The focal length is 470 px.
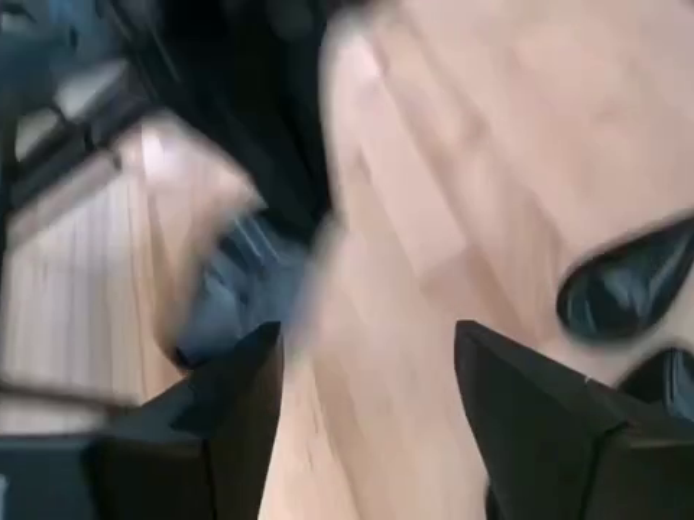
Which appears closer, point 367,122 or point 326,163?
point 326,163

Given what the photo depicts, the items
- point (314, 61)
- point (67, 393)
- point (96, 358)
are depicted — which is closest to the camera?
point (314, 61)

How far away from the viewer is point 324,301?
35.0cm

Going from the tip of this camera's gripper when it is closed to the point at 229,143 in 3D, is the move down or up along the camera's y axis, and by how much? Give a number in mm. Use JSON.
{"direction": "up", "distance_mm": 62}

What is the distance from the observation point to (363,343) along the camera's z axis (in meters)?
0.323

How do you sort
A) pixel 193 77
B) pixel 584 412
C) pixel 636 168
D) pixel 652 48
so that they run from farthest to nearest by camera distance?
pixel 652 48, pixel 636 168, pixel 193 77, pixel 584 412

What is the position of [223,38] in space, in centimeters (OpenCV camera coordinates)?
(-4.0, -7.2, 14.9)

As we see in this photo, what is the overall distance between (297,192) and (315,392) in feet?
0.629

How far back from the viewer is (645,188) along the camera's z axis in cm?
28.2

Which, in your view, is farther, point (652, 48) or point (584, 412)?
point (652, 48)

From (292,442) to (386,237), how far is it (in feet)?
0.523

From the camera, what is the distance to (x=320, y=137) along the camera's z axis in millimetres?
175

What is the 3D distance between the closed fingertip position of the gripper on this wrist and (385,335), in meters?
0.212

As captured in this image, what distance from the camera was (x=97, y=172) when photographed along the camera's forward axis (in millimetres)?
566

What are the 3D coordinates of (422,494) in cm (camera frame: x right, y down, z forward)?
(4.4, 13.6, 27.0)

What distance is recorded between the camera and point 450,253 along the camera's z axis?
321 mm

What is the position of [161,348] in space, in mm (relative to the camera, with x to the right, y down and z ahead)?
(-164, 78, 405)

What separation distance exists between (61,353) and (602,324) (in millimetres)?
483

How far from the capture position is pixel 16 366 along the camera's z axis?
0.491 metres

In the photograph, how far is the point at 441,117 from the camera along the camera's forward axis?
0.368 meters

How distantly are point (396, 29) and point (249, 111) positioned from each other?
0.322 meters

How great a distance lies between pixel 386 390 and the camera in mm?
303

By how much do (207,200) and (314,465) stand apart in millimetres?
271

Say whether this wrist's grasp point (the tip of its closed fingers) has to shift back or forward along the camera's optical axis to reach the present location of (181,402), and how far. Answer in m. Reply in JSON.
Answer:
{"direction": "back", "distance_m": 0.043}

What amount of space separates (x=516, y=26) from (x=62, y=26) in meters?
0.344

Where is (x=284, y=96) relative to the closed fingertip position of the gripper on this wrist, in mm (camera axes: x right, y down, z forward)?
(-29, -78, 56)

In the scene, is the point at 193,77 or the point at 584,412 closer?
the point at 584,412
